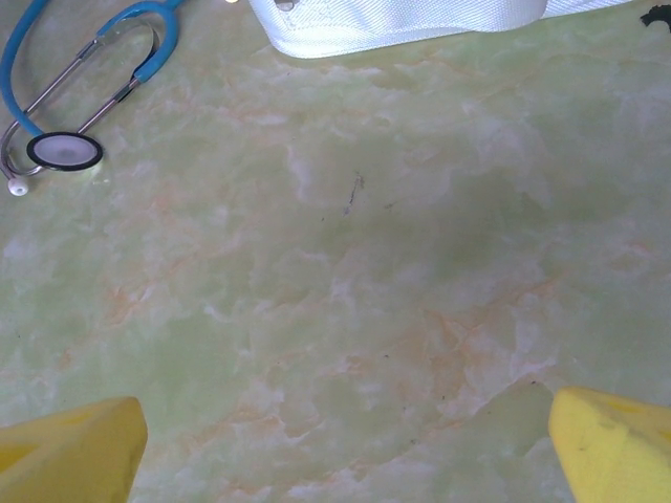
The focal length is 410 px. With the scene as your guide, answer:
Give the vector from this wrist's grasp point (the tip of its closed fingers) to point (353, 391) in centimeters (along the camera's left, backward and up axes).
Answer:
(-0.6, -11.4, -3.4)

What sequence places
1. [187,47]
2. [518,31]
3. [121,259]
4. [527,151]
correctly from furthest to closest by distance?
[187,47] > [121,259] > [518,31] > [527,151]

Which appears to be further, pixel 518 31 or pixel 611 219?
pixel 518 31

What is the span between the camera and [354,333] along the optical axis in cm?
21.5

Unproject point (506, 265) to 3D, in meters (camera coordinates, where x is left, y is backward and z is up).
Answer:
(-0.084, -0.204, -0.007)

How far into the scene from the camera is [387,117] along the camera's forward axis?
0.810 feet

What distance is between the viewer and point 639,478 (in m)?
0.07

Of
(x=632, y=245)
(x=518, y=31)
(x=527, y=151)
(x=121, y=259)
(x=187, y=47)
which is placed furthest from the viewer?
(x=187, y=47)

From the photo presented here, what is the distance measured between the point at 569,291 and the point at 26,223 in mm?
368

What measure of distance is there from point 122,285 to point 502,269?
0.765ft

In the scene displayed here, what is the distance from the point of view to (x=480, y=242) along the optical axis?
21.1 centimetres

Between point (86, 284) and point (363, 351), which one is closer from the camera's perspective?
point (363, 351)

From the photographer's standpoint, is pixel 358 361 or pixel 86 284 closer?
pixel 358 361

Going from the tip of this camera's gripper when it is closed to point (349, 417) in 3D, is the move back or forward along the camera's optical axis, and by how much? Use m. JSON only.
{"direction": "forward", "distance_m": 0.111}

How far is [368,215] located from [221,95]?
0.481 ft

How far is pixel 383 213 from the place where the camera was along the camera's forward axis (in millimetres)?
230

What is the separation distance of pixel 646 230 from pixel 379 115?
0.500 ft

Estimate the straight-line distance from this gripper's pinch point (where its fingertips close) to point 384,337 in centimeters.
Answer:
12.0

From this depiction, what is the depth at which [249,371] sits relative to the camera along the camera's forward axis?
0.740 feet

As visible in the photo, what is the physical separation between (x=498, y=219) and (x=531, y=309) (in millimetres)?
48

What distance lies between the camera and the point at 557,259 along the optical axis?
198 millimetres

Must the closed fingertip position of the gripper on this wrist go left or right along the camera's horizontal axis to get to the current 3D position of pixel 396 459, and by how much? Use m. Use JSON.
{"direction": "right", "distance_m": 0.026}

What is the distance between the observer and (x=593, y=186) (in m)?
0.20

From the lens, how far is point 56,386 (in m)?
0.26

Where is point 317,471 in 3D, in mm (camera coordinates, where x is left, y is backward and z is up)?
(11, -201, -108)

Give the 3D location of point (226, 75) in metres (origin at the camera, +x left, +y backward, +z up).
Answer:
(0.081, -0.293, 0.127)

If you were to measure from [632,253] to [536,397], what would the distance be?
0.269 feet
